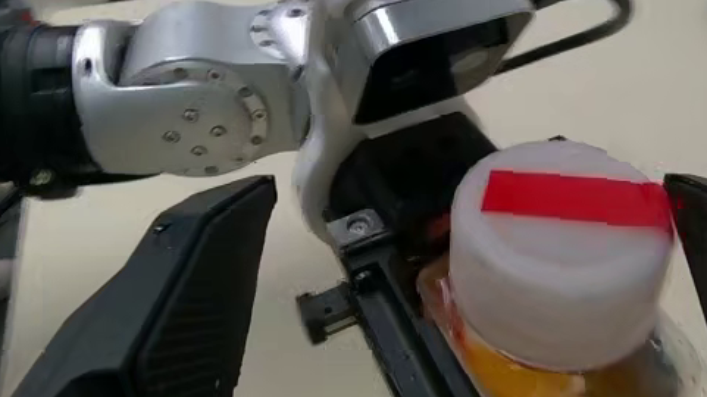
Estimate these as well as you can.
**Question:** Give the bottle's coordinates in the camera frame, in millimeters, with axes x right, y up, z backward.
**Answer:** (20, -24, -92)

